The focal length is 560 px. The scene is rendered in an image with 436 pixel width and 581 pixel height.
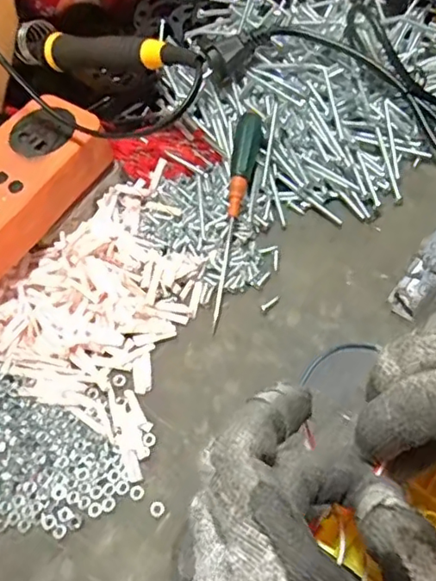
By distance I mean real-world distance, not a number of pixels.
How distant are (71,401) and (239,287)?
0.380 ft

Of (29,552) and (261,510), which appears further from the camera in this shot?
(29,552)

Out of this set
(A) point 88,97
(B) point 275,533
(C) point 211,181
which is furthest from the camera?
(A) point 88,97

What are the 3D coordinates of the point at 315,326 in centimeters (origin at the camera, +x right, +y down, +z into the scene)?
(5.7, 2.1, 32.7)

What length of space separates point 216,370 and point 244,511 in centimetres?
15.2

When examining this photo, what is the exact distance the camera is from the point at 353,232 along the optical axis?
35.4 cm

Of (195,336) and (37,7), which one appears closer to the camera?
(195,336)

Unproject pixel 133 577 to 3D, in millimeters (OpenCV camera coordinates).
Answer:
(-40, 136, 275)

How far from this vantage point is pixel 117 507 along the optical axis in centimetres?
29.0

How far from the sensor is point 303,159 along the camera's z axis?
369 millimetres

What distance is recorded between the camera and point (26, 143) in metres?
0.343

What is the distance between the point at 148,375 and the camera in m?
0.323

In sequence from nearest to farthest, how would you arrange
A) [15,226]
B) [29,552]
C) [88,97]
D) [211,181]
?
1. [29,552]
2. [15,226]
3. [211,181]
4. [88,97]

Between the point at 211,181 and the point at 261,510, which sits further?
the point at 211,181

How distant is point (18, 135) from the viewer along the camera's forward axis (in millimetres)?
347

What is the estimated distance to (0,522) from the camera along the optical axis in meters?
0.294

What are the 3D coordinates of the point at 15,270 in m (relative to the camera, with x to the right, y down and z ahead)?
(-0.127, -0.013, 0.356)

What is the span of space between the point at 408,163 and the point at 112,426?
25.4 centimetres

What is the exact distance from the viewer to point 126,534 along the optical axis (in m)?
0.284

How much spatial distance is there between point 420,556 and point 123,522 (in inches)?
6.33

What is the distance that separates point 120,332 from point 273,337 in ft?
0.294

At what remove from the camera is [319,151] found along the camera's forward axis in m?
0.370

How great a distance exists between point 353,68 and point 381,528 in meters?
0.309
